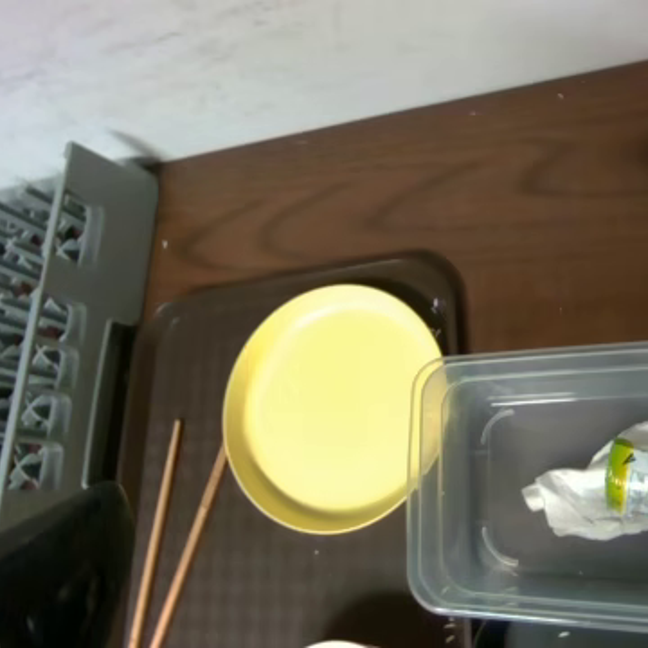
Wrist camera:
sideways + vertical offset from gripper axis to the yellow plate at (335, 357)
It's 2.5 in to the left and 5.8 in down in the gripper's frame.
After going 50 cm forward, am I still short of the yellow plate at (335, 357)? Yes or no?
No
